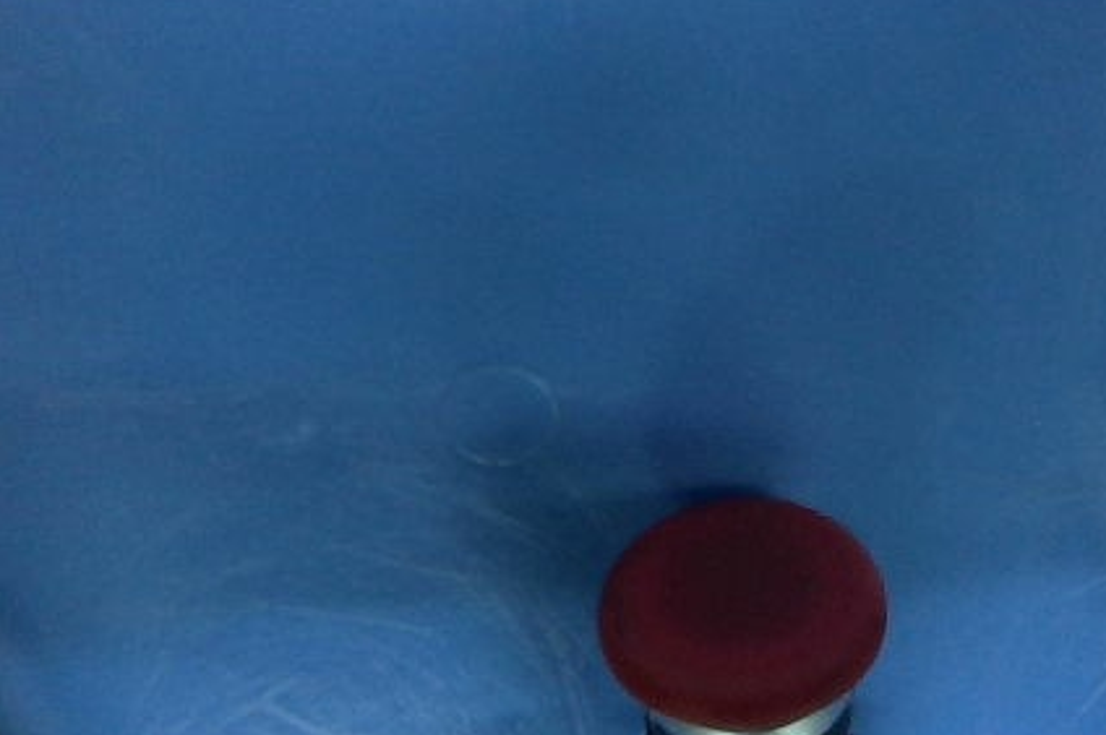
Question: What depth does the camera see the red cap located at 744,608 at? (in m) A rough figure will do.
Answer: 0.16 m

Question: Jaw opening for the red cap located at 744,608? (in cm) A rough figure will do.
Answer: 4 cm

